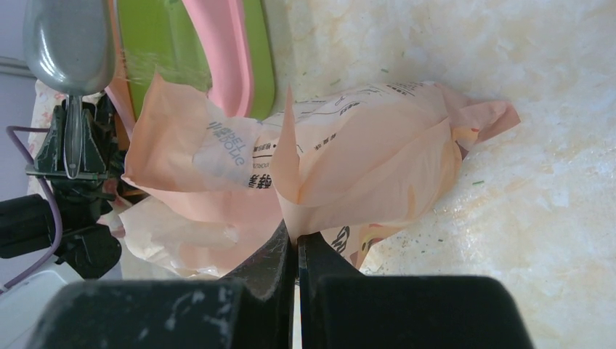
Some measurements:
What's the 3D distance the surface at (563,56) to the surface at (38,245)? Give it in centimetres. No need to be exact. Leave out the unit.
61
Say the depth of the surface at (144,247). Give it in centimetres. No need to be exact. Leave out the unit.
19
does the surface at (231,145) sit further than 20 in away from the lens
No
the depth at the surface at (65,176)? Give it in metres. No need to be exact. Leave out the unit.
0.37
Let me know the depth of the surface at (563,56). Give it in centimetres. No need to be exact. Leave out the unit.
26
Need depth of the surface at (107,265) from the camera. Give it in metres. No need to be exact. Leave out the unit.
0.45
